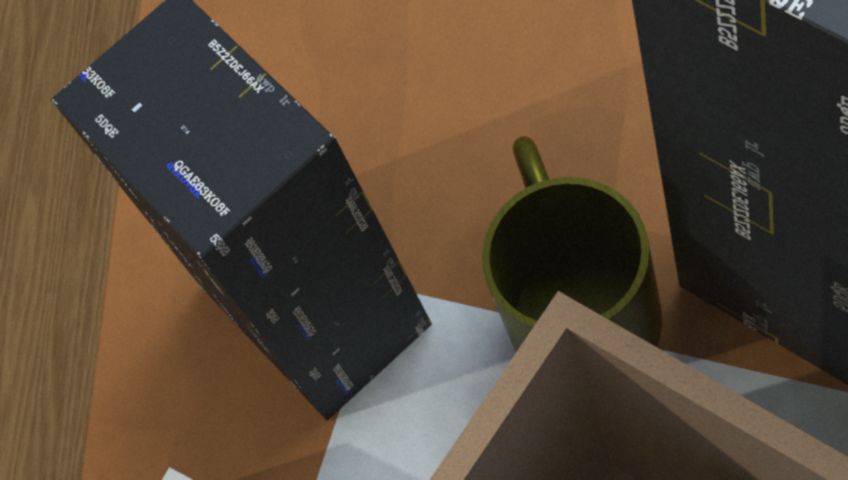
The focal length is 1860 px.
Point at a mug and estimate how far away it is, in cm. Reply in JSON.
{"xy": [569, 252], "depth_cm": 82.0}
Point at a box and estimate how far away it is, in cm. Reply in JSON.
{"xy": [249, 200], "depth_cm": 65.0}
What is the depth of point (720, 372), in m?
0.792
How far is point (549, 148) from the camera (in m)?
0.849
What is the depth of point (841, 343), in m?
0.739
